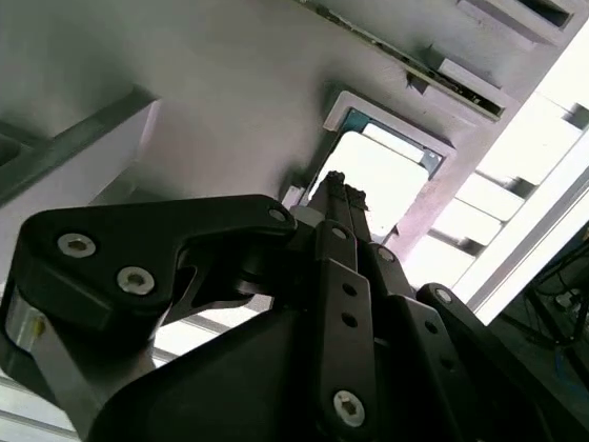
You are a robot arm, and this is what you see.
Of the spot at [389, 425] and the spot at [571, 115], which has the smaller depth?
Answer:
the spot at [389, 425]
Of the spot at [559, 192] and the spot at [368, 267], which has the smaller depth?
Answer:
the spot at [368, 267]
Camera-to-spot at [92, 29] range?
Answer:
17.4 centimeters
